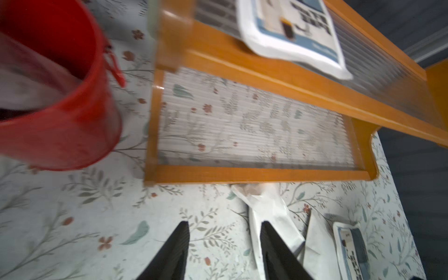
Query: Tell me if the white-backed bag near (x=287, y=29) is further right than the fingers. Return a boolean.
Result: true
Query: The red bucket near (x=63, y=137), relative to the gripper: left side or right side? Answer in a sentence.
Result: From the hand's current position, the red bucket is to the left.
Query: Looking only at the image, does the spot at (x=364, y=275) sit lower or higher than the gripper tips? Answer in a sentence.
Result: In the image, the spot at (x=364, y=275) appears lower than the gripper tips.
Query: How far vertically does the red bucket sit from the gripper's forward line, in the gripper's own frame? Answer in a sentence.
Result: In the gripper frame, the red bucket's up/down displacement from the approach line is 4.3 centimeters up.
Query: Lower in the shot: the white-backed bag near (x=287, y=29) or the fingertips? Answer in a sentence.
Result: The fingertips are lower in the shot.
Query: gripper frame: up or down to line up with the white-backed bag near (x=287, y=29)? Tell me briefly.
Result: Go up.
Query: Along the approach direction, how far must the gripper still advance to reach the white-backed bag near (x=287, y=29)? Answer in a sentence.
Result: Ignoring sideways offset, the white-backed bag near (x=287, y=29) is ahead of the fingertips along the gripper's axis by 4.3 centimeters.
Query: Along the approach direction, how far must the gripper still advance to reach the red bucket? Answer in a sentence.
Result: Moving straight along its axis, the tool tip reaches the level of the red bucket after 3.0 centimeters.
